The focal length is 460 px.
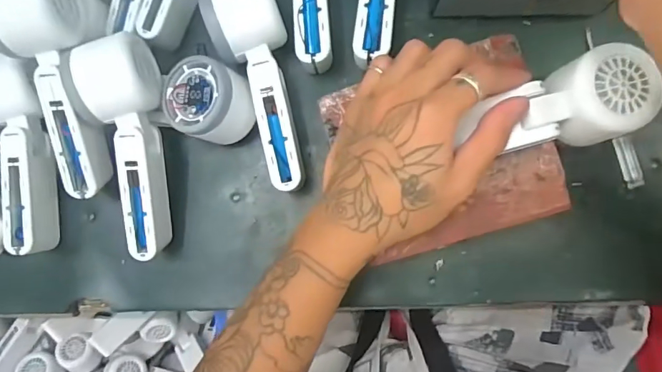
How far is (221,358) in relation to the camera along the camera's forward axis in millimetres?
297

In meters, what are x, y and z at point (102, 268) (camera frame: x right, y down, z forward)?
(-0.199, 0.071, 0.382)

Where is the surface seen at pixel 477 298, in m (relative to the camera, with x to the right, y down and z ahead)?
(0.111, 0.087, 0.361)

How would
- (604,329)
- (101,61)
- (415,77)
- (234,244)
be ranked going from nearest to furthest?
(415,77) < (101,61) < (234,244) < (604,329)

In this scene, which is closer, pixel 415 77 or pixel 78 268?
pixel 415 77

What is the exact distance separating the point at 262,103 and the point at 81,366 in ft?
1.917

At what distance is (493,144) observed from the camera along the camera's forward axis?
0.287 m

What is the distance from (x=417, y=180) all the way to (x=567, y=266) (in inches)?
6.65

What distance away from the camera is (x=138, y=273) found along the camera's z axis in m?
0.383

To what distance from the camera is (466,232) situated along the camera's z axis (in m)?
0.331

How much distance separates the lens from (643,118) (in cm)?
30.5

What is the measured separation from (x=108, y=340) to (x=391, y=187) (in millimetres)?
552

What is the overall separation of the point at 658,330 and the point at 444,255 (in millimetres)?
686

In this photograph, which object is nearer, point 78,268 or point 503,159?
point 503,159

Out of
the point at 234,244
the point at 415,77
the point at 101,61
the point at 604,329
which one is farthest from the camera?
the point at 604,329

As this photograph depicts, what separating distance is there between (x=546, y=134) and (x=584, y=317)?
27.4 centimetres

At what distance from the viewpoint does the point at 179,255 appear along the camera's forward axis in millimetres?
383

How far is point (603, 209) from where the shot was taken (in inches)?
14.27

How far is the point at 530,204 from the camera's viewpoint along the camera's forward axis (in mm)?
328

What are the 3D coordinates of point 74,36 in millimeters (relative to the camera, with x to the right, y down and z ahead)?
(-184, -107, 320)

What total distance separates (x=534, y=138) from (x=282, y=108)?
0.171 metres

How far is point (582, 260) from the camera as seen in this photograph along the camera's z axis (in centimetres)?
36.0

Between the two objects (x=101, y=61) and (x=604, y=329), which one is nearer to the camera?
(x=101, y=61)
